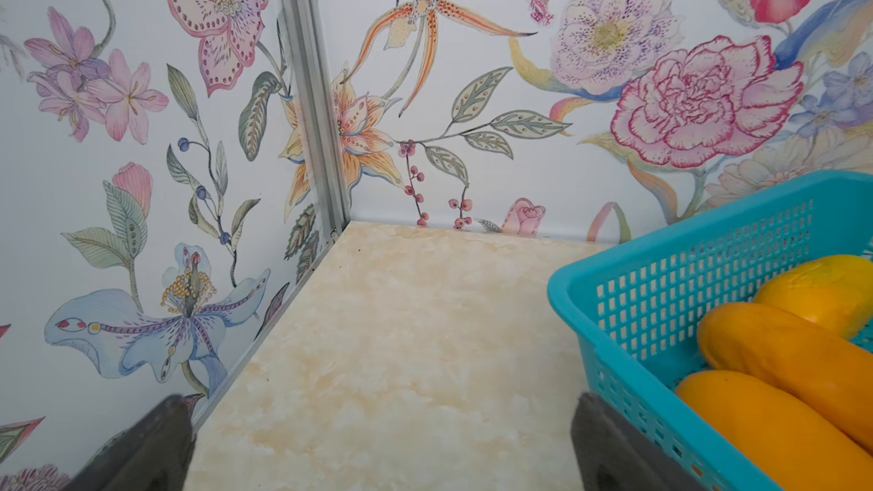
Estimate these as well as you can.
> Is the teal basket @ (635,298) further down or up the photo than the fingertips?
In the photo, the teal basket @ (635,298) appears further up.
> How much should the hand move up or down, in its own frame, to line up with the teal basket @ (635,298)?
The gripper should go 0.114 m down.
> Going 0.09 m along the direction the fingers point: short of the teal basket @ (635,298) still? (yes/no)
Yes
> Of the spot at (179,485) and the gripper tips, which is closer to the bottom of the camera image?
The spot at (179,485) is nearer the bottom of the camera image than the gripper tips.
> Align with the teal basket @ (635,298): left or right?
Right for the teal basket @ (635,298).
